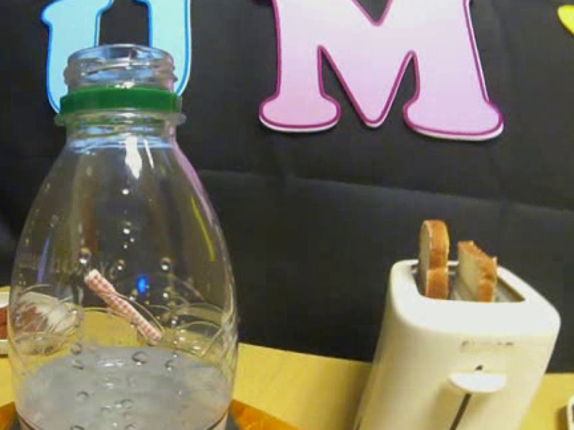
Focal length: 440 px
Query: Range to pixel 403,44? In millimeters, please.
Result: approximately 557 millimeters
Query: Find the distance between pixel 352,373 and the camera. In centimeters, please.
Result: approximately 47.0 centimeters
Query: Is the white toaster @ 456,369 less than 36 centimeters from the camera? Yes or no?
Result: yes
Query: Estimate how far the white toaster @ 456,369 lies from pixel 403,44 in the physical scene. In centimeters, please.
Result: approximately 49.1 centimeters
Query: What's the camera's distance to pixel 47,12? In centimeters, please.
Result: approximately 66.7 centimeters
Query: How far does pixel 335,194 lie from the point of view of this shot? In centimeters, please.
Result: approximately 58.4 centimeters
